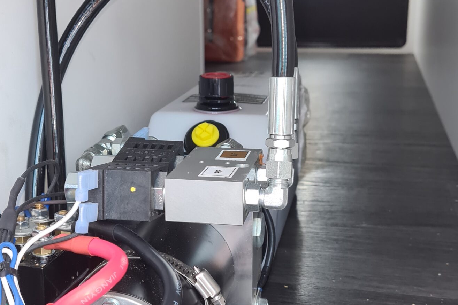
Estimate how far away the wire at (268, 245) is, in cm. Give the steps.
Edge pixels: (267, 209), (262, 289)
Actual span ≈ 6.0 cm
Span in the image = √((267 − 262)² + (289 − 209)²) = 80 px
Focal length ≈ 670 px
Depth = focal length × actual span ÷ span in the image = 670 × 6.0 ÷ 80 = 50.2 cm
